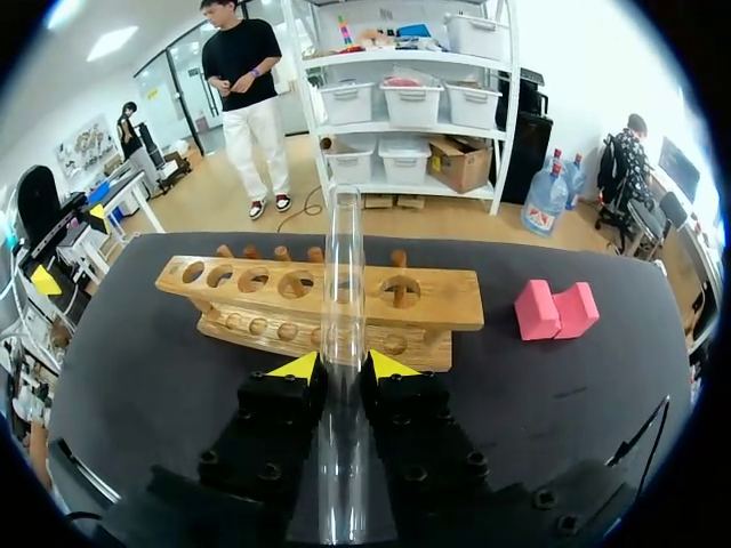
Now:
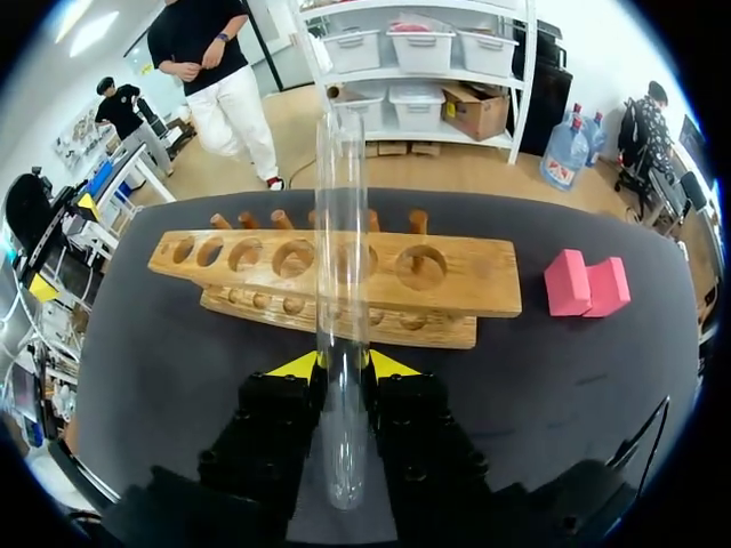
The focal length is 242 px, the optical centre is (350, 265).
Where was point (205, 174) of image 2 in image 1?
[196, 212]
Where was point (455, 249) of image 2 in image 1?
[428, 277]
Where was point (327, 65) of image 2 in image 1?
[322, 116]
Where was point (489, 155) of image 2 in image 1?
[472, 207]
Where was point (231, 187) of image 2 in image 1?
[221, 229]
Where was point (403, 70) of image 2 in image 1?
[393, 124]
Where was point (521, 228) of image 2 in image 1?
[493, 266]
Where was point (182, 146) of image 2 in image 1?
[176, 181]
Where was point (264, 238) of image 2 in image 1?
[270, 267]
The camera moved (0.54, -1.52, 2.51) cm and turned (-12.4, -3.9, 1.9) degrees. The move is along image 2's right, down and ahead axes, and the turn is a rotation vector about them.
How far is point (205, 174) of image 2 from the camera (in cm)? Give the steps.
Same point in image 1: (196, 212)
Lens distortion: too large to triangulate
Estimated depth ≈ 193.0 cm
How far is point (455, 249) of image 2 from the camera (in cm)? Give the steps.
Same point in image 1: (428, 277)
Lens distortion: small
With the camera's turn undone = (428, 277) rotated by (12.4, 3.9, -1.9) degrees = (447, 221)
Shift in y = 221 - 249 = -28 px
Pixels from centre = 221 - 265 = -44 px
Depth = (focal length × move down - pixels from centre × move ahead) / shift = (242 × (-1.52) - (-44) × 2.51) / (-28) = (-367.84 - (-110.44)) / (-28) = -257.4 / (-28) = 9.2 cm
